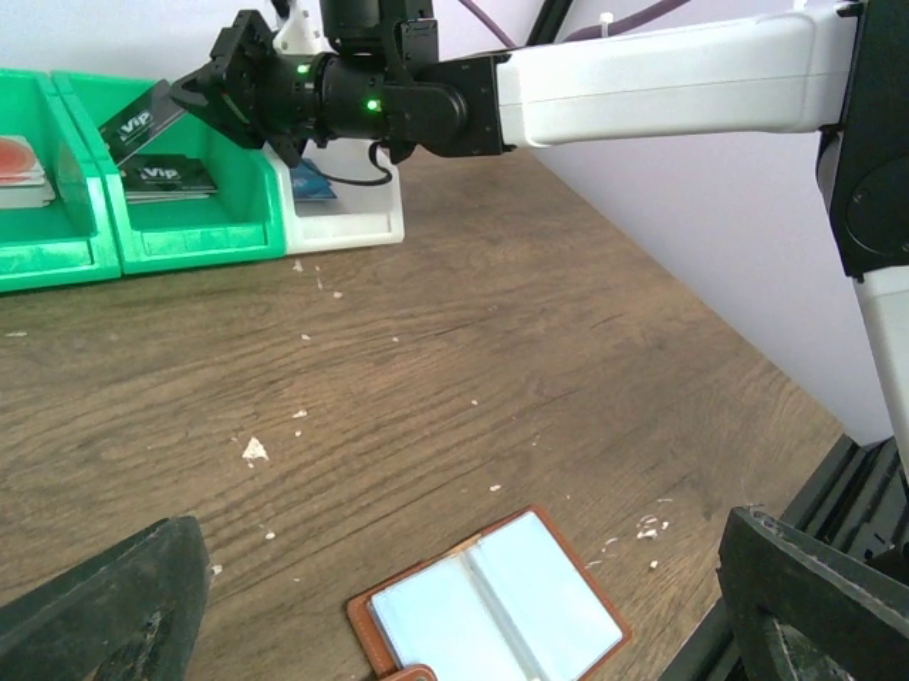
Prompt: left or right of the jaws: the card holder at 506,606
1: right
2: left
Response: 1: right

Prompt: How much reach is still needed along the approach axis to get level with the card holder at 506,606?
1: 10.7 cm
2: 16.4 cm
Response: 2: 16.4 cm

Prompt: Operator here: in the gripper camera, should I jog up or down to aim at the card holder at 506,606?
1: up
2: down
Response: 2: down

